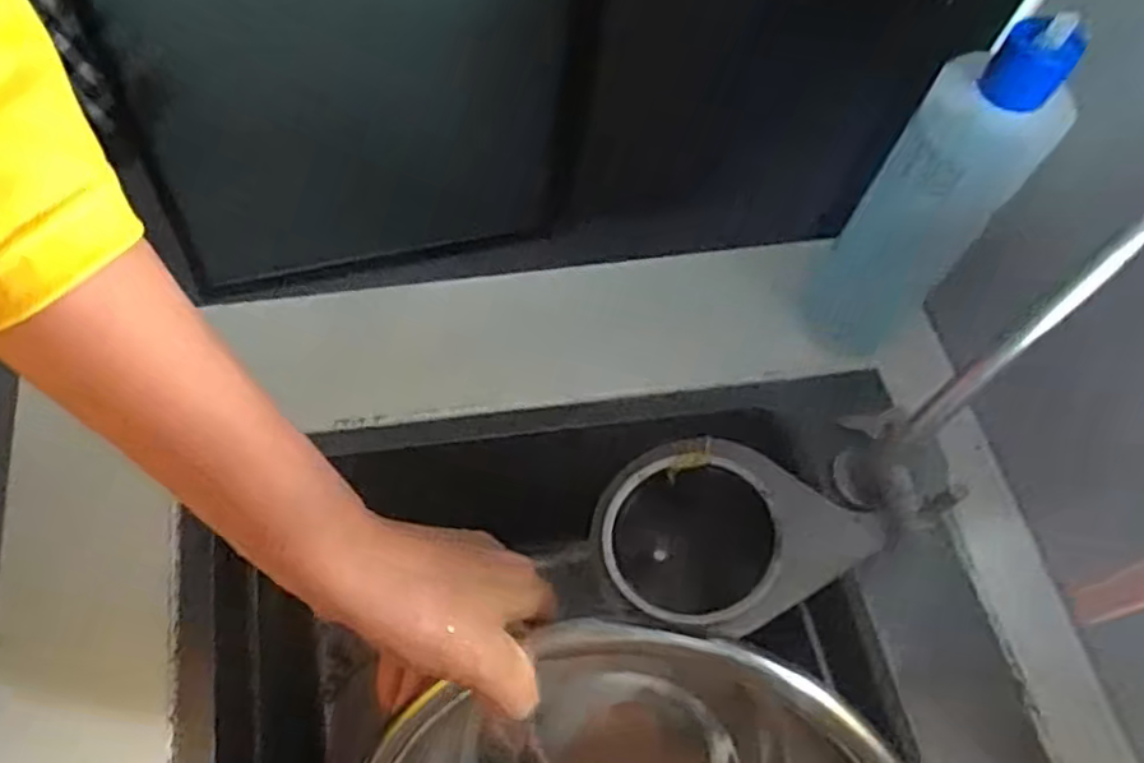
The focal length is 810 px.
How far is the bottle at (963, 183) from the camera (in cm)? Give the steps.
Endpoints: (1077, 18), (811, 329)
True size ≈ 23.2 cm
Size in pixels = √((1077 - 811)² + (329 - 18)²) = 409 px
Depth = focal length · true size / size in pixels = 810 · 23.2 / 409 = 45.9 cm
